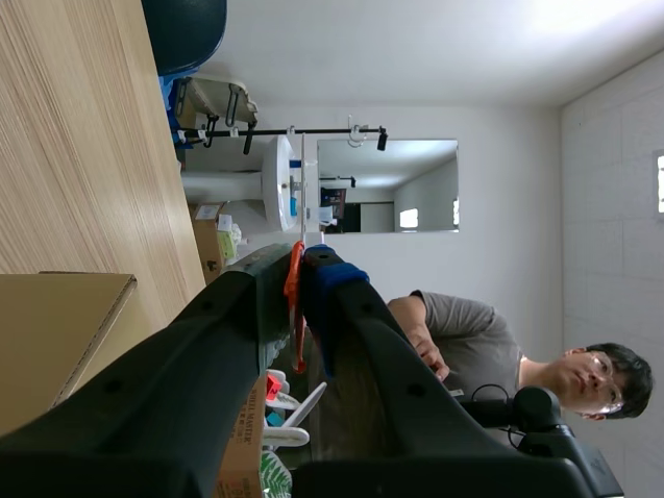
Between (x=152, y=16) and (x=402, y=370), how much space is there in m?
0.50

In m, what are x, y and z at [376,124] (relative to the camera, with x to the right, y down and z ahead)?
(0.273, -0.761, 2.481)

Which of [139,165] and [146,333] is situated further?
[139,165]

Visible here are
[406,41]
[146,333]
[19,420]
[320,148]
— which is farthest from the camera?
[320,148]

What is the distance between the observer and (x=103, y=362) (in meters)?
0.14

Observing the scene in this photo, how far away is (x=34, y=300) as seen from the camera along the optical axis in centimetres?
15.1

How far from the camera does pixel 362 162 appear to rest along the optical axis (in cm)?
270.5

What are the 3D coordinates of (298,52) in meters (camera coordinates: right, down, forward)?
(-0.148, -0.870, 1.791)

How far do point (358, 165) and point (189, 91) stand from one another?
1185mm

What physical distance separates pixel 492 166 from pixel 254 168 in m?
1.45

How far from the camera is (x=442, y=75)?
2.04 m

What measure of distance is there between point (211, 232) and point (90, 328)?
6.481 ft

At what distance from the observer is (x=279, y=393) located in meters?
0.76

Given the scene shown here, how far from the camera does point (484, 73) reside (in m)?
2.01

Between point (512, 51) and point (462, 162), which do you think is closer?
point (512, 51)

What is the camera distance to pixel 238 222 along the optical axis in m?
2.37

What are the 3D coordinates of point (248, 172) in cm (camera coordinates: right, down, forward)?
(-47.9, -44.1, 235.1)

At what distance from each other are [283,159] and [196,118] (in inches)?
20.11

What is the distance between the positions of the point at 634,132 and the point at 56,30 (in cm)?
235.6

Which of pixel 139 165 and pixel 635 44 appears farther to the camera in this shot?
pixel 635 44

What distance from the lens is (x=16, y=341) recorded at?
0.14 m

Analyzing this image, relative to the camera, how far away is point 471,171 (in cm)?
250.1

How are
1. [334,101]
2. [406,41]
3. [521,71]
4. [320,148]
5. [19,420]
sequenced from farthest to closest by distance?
[320,148], [334,101], [521,71], [406,41], [19,420]
